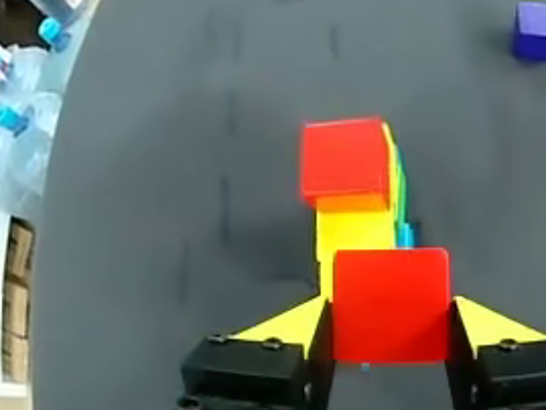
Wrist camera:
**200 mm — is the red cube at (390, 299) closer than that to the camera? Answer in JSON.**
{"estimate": true}

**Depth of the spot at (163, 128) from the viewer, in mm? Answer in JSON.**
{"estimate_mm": 353}

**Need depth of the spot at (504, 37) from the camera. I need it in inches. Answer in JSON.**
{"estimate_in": 10.4}

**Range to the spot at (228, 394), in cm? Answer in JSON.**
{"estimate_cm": 8.5}

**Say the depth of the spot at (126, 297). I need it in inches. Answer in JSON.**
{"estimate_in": 12.6}

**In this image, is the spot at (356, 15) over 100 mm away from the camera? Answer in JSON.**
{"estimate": true}

